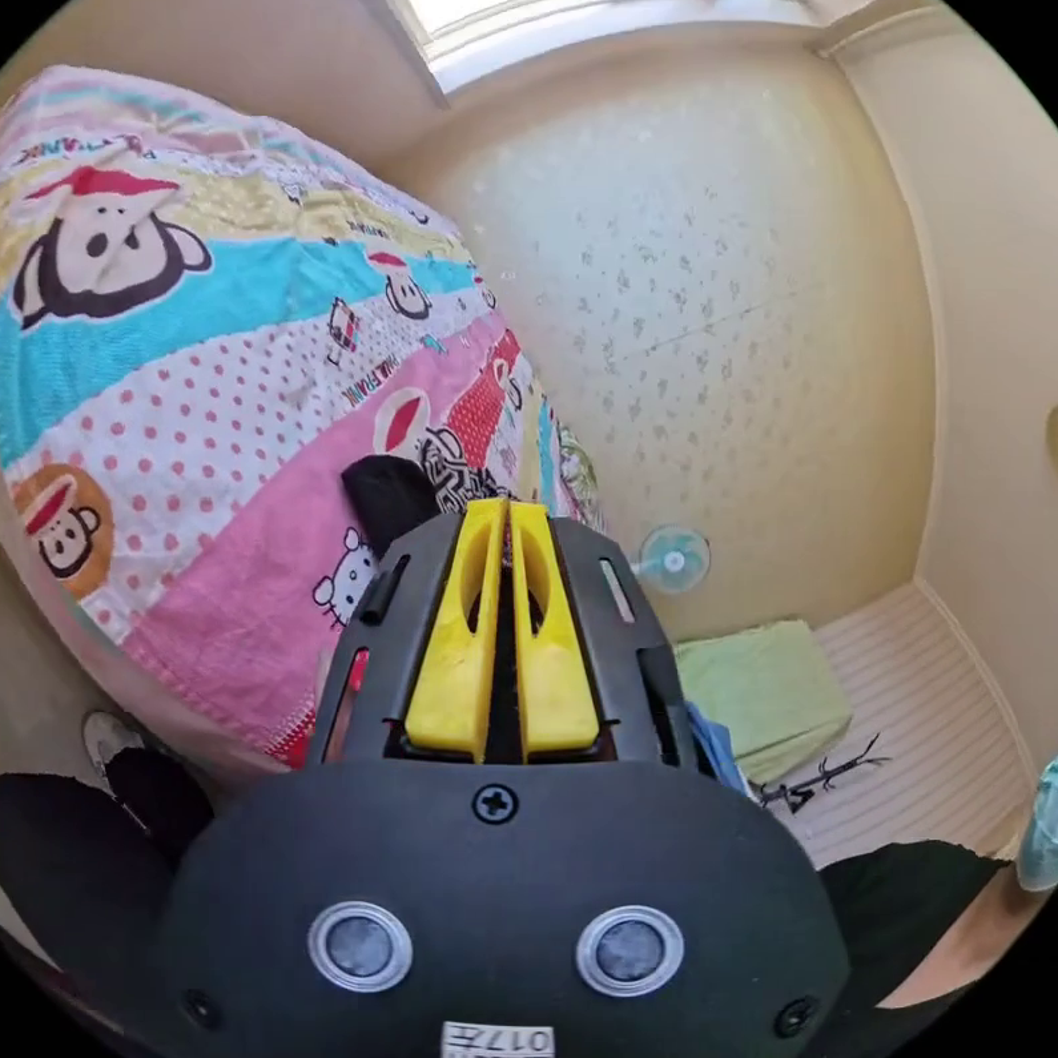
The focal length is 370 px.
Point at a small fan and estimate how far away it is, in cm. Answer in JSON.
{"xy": [674, 559], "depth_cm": 175.3}
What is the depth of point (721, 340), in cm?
141.3
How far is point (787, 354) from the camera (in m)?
1.388
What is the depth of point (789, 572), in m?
2.052
